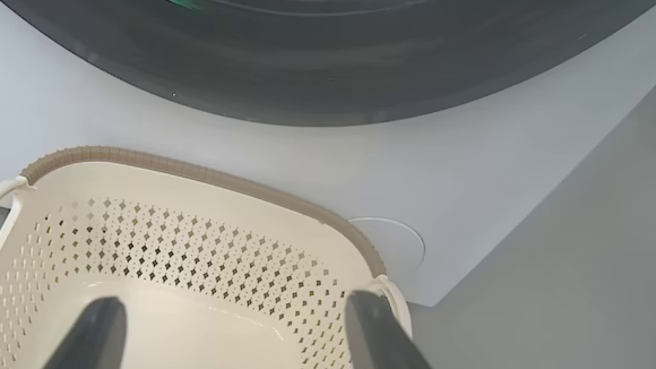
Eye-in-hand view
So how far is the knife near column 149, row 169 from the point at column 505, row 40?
This image doesn't seem to have a knife in it.
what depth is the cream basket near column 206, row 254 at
18.7 in
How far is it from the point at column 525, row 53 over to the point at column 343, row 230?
7.6 in
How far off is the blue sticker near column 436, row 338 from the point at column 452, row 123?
I'd need a view that shows the blue sticker, and this one doesn't.
